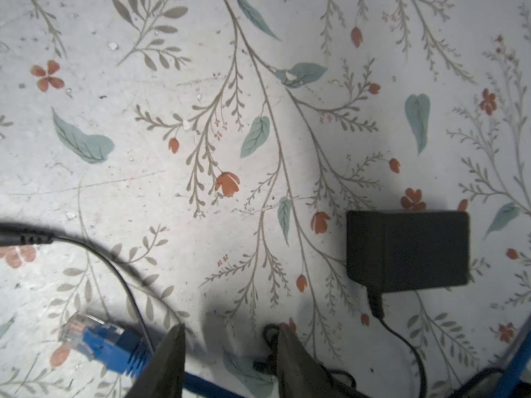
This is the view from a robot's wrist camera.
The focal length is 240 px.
> Within the frame, could more equal-width items be lined up side by side to the right of the black barrel power plug at pixel (0, 234) than to its left?
yes
> Between the black box-shaped power adapter and the blue network plug at pixel (98, 342), which has the larger pixel column number, counting from the image's left edge: the blue network plug at pixel (98, 342) or the black box-shaped power adapter?
the black box-shaped power adapter
> Counting items across the picture from one side, which side, left or right, should you count from for the black barrel power plug at pixel (0, 234) to be counted after the blue network plug at pixel (98, 342)?
right
> Where should a robot be, left or right of the black box-shaped power adapter, to pull it away from the side edge of the picture it's nearest?
left
